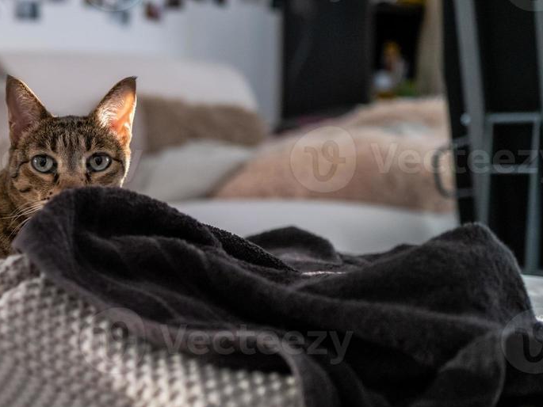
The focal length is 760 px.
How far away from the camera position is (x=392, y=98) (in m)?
3.56

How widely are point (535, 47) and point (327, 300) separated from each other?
1.06 metres

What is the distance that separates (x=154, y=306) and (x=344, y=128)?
177 cm

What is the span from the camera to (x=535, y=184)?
153cm

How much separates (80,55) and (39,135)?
5.62ft

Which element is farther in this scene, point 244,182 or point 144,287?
point 244,182

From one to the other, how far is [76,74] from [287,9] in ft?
4.79

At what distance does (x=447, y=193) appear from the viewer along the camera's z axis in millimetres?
1833

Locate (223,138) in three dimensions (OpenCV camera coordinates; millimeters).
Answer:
(-157, -210, 2482)

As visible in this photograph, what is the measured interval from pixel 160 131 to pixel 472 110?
1.07 meters

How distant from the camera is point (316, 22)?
341 centimetres

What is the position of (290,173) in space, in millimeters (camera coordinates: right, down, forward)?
(47, -79, 2046)

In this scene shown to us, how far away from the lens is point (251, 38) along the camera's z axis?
11.5ft

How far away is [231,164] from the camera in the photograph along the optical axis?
2190mm

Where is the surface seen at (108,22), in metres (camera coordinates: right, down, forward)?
(-0.64, -0.71, 2.94)

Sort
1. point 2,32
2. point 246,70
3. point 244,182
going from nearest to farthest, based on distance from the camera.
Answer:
1. point 244,182
2. point 2,32
3. point 246,70

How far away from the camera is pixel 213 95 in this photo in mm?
2734

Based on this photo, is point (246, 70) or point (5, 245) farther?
point (246, 70)

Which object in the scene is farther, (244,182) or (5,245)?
(244,182)

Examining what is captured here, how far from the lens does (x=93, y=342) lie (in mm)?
563

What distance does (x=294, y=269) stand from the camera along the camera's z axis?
816 mm

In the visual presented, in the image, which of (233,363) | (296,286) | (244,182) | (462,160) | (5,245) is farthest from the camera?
(244,182)

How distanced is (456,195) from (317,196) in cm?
43
